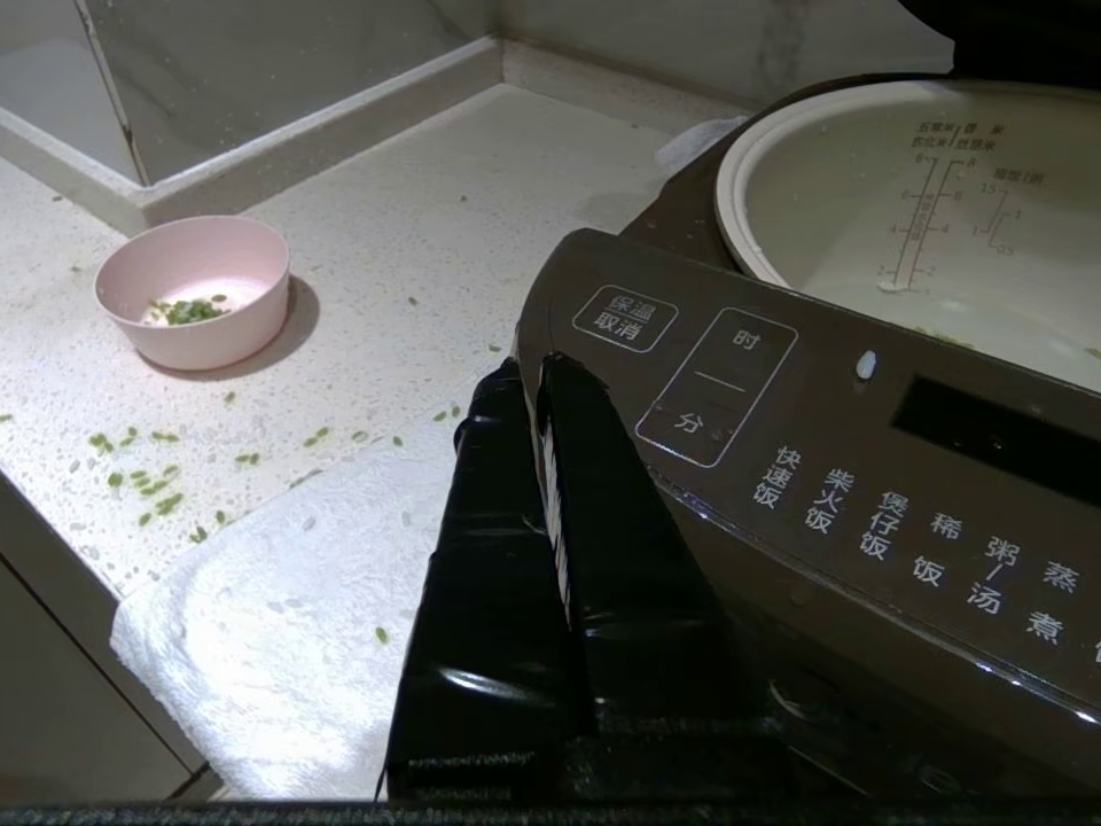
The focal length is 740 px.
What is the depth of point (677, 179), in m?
0.30
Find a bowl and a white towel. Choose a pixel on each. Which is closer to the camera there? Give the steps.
Bowl: at (209, 259), depth ≈ 50.4 cm
White towel: at (249, 644), depth ≈ 32.3 cm
Depths: 32.3 < 50.4
Closer: white towel
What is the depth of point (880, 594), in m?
0.13
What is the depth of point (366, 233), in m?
0.56
